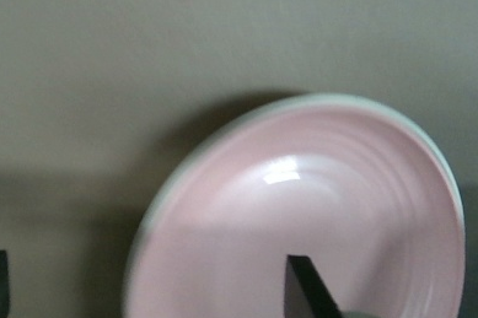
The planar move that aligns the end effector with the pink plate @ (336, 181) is 92 millimetres right and 14 millimetres up.
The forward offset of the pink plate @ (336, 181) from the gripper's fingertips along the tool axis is 81 millimetres.
